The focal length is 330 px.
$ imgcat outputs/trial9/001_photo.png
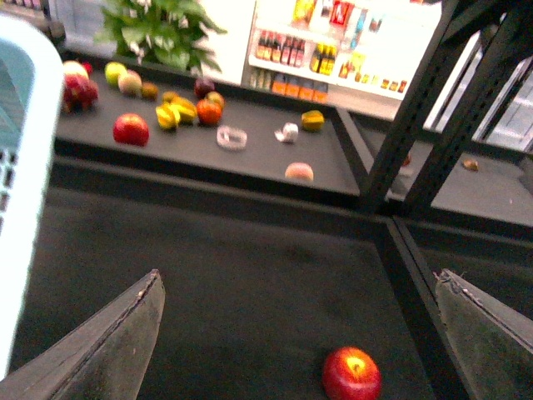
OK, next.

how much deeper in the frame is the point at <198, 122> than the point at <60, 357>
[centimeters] 111.2
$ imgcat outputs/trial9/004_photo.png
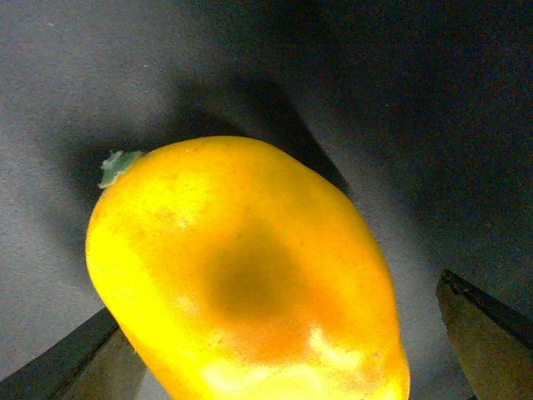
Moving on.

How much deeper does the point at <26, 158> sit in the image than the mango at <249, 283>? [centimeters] 2.3
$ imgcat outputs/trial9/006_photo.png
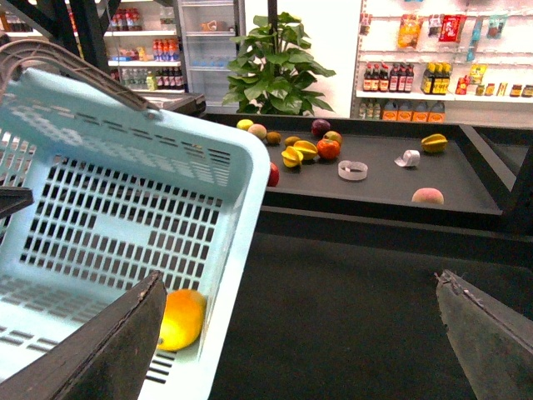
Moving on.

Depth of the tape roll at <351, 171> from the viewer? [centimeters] 117.3
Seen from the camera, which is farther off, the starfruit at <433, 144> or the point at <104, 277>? starfruit at <433, 144>
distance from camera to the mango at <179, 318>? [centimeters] 40.5
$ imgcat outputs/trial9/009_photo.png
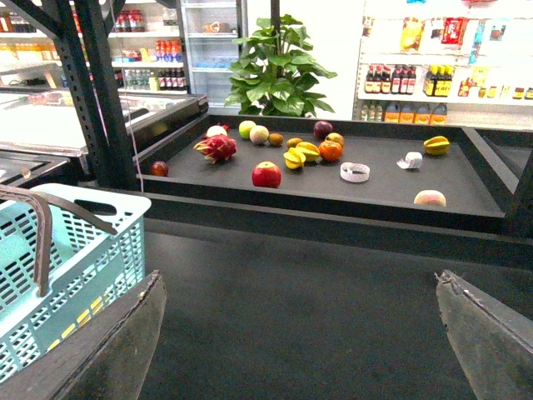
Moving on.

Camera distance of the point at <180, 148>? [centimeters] 140.8
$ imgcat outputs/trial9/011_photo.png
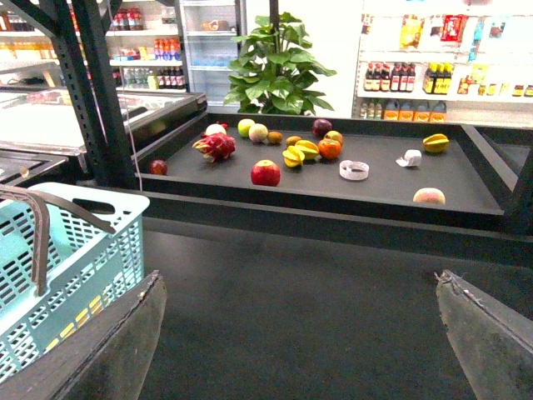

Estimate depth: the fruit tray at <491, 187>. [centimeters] 101.3
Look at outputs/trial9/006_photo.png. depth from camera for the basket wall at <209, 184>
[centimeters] 44.4
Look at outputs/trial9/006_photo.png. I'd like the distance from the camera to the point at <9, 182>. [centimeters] 45.0
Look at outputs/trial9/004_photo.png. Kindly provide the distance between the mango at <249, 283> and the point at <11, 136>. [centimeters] 7.6
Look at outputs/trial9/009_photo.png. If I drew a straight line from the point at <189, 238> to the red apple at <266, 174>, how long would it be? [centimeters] 34.5
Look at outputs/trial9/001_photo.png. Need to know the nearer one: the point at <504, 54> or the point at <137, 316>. point at <137, 316>
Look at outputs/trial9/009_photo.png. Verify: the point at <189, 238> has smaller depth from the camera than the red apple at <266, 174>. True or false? true
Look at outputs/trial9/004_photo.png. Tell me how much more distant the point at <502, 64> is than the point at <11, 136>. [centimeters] 2.3
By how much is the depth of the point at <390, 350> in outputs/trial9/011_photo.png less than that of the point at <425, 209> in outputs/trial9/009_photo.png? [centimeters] 28.9
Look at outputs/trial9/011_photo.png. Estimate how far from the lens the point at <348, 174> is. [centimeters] 113.6
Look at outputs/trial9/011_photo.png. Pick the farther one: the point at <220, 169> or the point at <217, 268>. point at <220, 169>
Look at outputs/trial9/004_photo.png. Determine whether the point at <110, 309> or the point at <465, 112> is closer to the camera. point at <110, 309>
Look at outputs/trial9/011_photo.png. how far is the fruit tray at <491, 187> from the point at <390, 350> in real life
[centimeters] 73.0
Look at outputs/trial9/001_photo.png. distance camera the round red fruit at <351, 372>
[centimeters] 46.8
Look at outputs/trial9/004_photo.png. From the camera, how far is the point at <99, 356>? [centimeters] 6.9
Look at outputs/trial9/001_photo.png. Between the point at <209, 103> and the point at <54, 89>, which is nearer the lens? point at <54, 89>
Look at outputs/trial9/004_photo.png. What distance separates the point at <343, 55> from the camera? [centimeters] 9.9
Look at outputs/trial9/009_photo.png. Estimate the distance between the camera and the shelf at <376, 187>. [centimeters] 108.6
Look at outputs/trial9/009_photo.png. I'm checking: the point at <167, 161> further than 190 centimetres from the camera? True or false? false
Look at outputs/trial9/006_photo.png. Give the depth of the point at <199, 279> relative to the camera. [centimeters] 48.0
